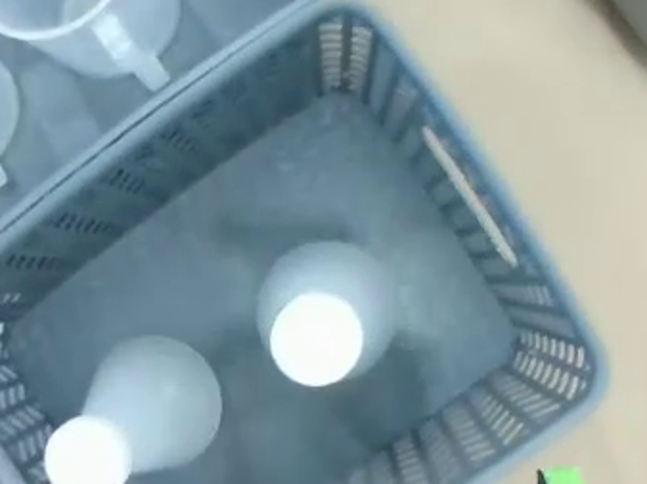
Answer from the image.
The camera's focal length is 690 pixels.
1. How much distance lies between point (626, 115) and point (131, 431), point to point in cm?
35.8 cm.
2. In terms of distance to the camera, which is greater: point (626, 115) or point (159, 398)?
Point (626, 115).
3. Of the two, point (290, 8) and point (230, 385), which is closest to the camera?
Point (290, 8).
4. Quick one: depth of point (131, 431) in cm?
30.1 cm.
5. am i right that point (94, 41) is further from camera than point (299, 113)
(yes/no)
No.
